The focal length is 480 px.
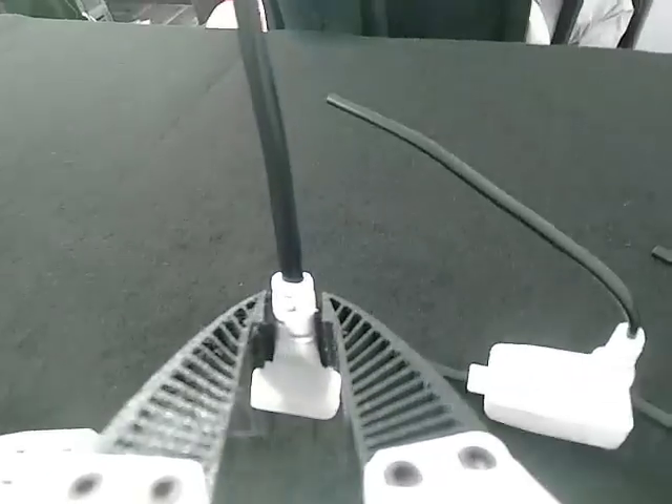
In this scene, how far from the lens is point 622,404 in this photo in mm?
168

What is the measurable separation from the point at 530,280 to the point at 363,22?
394 millimetres

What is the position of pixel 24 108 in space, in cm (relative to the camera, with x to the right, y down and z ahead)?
(-28.8, -12.8, 45.0)

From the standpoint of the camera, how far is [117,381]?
0.234m

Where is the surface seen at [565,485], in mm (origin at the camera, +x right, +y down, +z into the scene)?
(86, 88, 175)

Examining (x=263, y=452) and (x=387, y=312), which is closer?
(x=263, y=452)

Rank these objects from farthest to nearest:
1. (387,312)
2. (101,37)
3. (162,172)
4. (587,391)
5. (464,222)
(101,37)
(162,172)
(464,222)
(387,312)
(587,391)

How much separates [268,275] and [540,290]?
0.458 ft

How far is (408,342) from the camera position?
0.223m

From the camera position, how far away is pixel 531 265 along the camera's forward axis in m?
0.242

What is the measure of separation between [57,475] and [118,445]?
10 mm

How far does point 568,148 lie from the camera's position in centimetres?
29.7

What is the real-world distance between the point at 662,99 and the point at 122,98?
1.396 feet

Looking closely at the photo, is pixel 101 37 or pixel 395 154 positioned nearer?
pixel 395 154

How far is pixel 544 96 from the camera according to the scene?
1.108ft

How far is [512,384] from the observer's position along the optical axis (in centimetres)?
18.5

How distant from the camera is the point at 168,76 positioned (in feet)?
1.469
